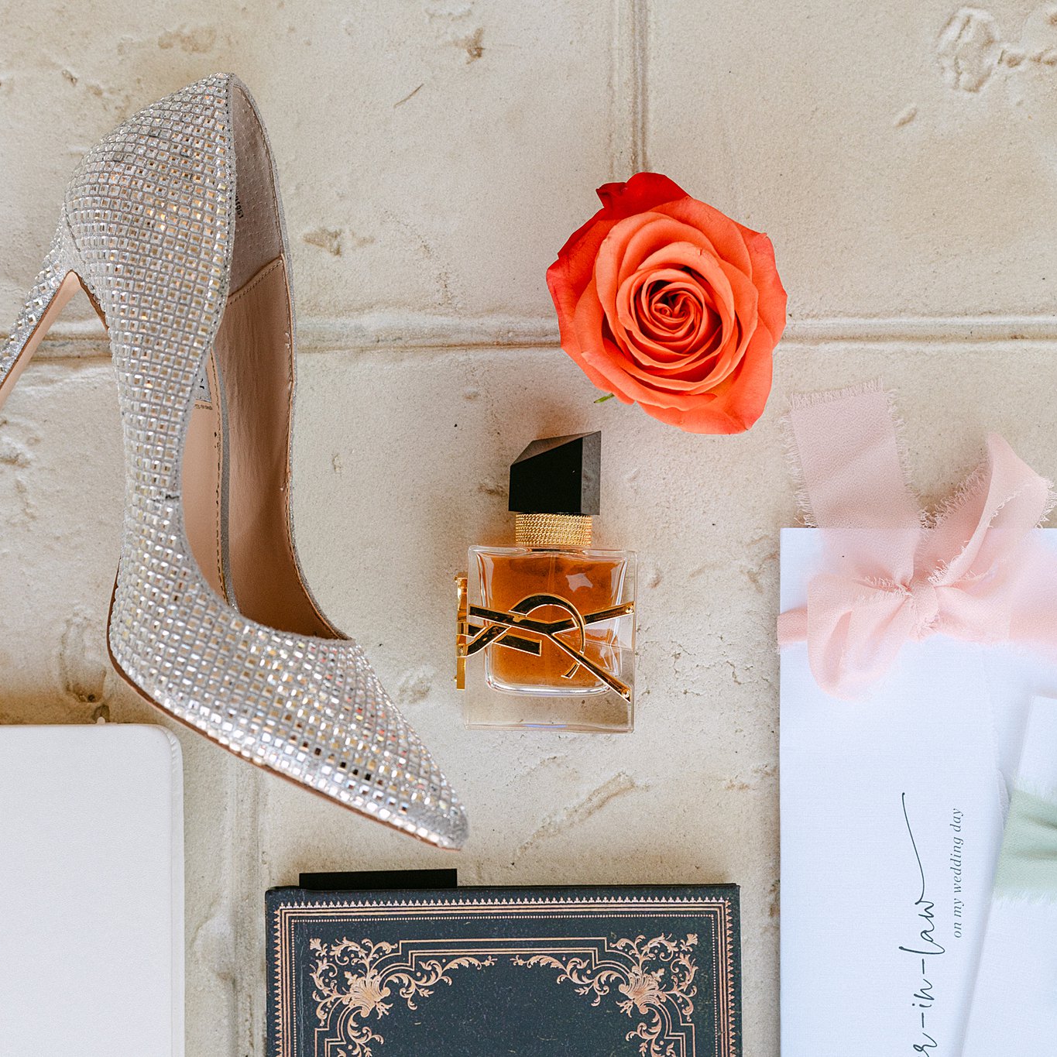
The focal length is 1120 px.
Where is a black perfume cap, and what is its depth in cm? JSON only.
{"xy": [557, 475], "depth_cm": 33.0}
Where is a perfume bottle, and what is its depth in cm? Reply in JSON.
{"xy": [550, 604], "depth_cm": 33.9}
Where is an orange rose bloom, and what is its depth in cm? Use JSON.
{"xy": [670, 306], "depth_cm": 31.2}
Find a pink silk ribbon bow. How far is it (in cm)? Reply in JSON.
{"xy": [921, 554], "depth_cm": 35.9}
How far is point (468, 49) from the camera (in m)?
0.363
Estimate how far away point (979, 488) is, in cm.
35.8
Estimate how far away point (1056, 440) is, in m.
0.365
